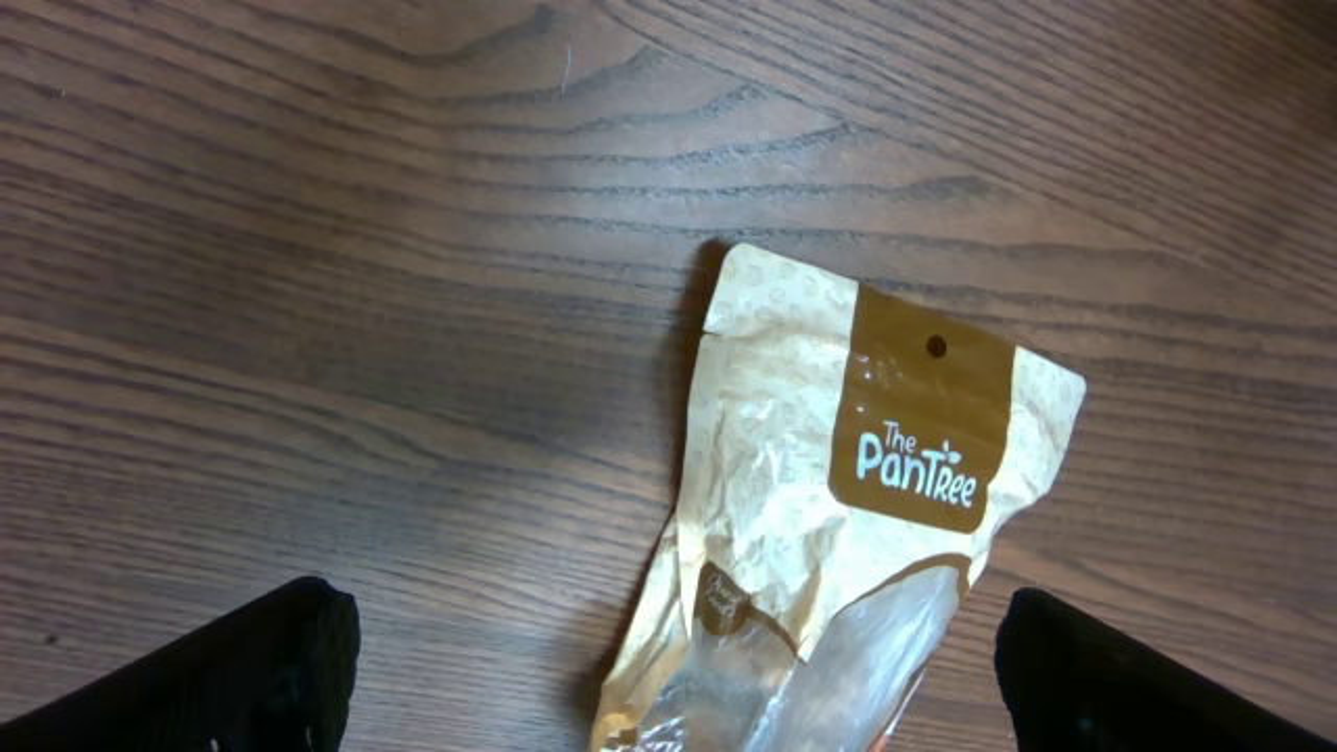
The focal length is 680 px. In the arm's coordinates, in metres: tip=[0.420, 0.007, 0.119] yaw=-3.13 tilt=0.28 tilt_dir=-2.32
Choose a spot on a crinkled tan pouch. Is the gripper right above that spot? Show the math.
Crinkled tan pouch: pixel (880, 420)
Going straight down, the gripper lands at: (589, 385)
Offset right in the picture ~ 0.084 m
Offset up in the picture ~ -0.005 m
Picture right, in the arm's axes = (cos(yaw), sin(yaw)) = (cos(-3.13), sin(-3.13)) = (-1.000, -0.012)
Picture up, in the arm's axes = (-sin(yaw), cos(yaw)) = (0.012, -1.000)
Move = offset right * picture right + offset up * picture up = 0.084 * (-1.000, -0.012) + (-0.005) * (0.012, -1.000) = (-0.084, 0.004) m
New position = tip + move = (0.420, 0.007) + (-0.084, 0.004) = (0.336, 0.011) m
Distance to move = sqrt((-0.084)**2 + 0.004**2) = 0.084 m
Lined up (within 0.02 m)? 0.084 >= 0.02, so no
